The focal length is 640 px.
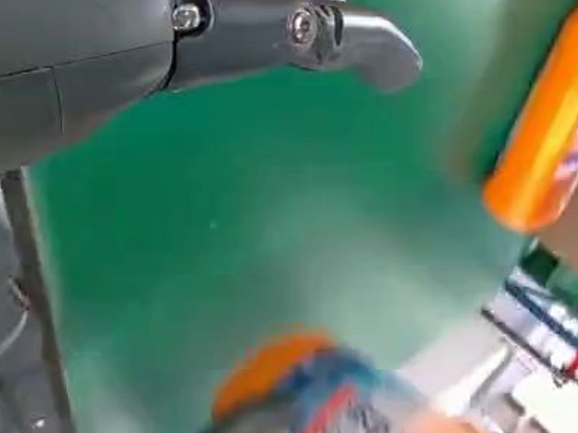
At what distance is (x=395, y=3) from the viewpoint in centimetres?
37.6

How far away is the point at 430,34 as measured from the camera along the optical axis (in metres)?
0.43

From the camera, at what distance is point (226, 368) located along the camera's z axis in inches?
21.07

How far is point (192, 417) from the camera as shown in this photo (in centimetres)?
55.0

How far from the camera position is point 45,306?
0.32 m
